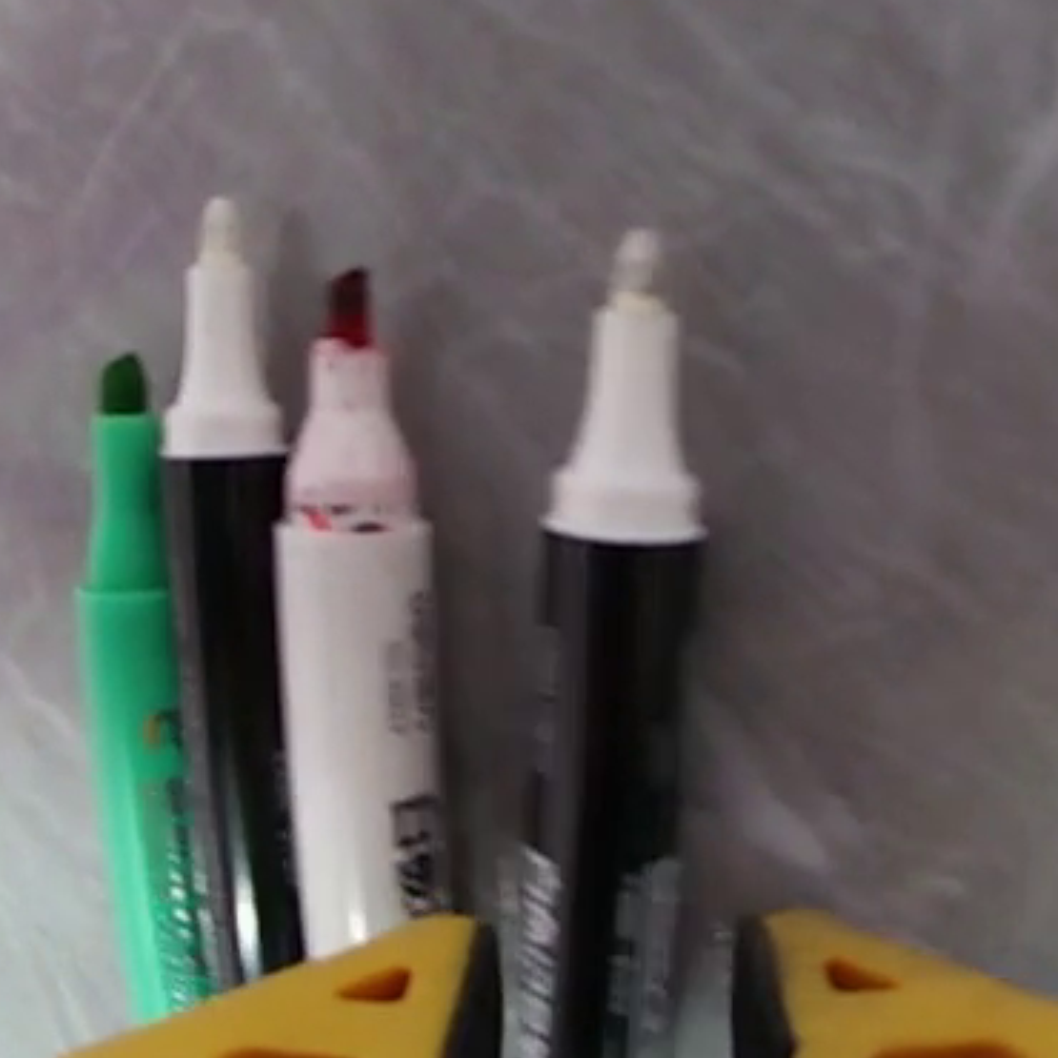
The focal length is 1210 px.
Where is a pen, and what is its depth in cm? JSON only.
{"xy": [624, 533], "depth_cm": 9.9}
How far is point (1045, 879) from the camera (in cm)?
10.6
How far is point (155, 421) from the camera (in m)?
0.126
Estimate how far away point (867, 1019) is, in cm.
7.1
